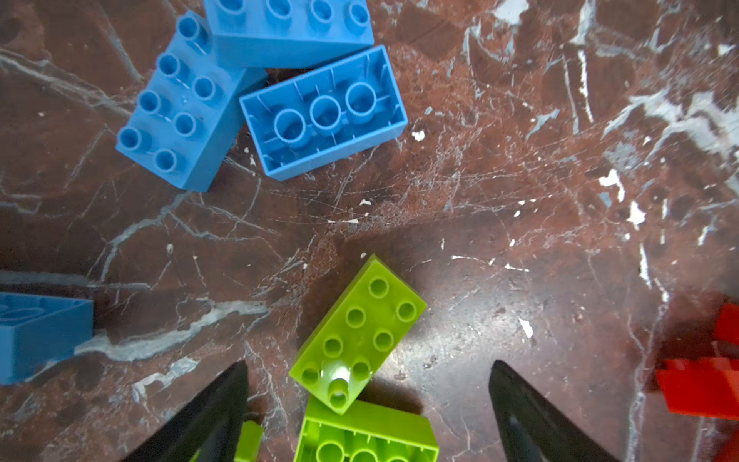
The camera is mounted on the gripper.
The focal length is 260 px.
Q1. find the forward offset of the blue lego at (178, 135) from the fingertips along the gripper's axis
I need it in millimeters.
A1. Depth-wise, along the approach, the blue lego at (178, 135) lies in front of the fingers by 56mm.

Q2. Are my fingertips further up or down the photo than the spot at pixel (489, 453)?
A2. The fingertips are further up in the photo.

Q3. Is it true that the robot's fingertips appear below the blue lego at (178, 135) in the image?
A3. Yes.

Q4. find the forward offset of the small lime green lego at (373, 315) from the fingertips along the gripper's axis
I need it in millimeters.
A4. Depth-wise, along the approach, the small lime green lego at (373, 315) lies in front of the fingers by 29mm.

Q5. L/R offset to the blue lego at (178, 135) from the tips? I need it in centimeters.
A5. To line the gripper up with the blue lego at (178, 135), it needs to move 8.0cm left.

